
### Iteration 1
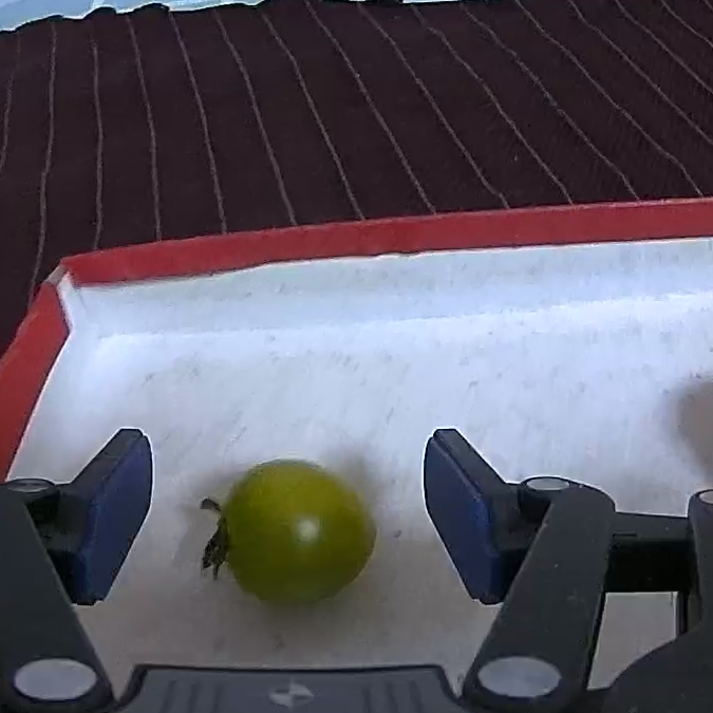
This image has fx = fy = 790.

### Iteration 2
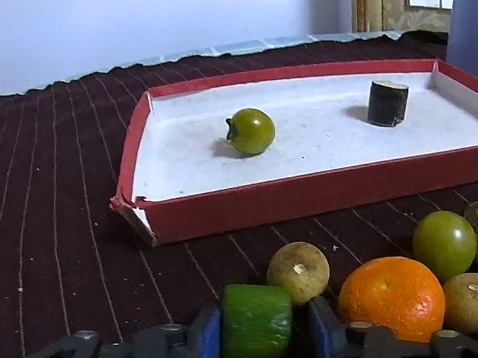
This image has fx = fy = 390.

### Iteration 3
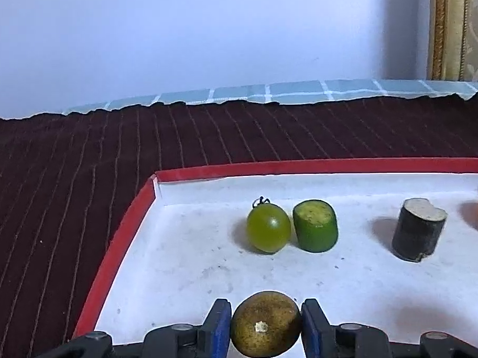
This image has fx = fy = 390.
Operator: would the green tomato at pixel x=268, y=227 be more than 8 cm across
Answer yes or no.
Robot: no
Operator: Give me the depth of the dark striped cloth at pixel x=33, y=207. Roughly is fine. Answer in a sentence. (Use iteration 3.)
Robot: Measured from the camera, the dark striped cloth at pixel x=33, y=207 is 35 cm away.
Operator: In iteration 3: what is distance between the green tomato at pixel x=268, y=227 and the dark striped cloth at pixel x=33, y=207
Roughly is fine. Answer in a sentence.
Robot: The estimated distance from the dark striped cloth at pixel x=33, y=207 to the green tomato at pixel x=268, y=227 is 26 cm.
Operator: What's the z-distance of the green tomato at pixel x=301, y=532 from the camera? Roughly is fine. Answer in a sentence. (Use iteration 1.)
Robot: The camera sees the green tomato at pixel x=301, y=532 at a depth of 16 cm.
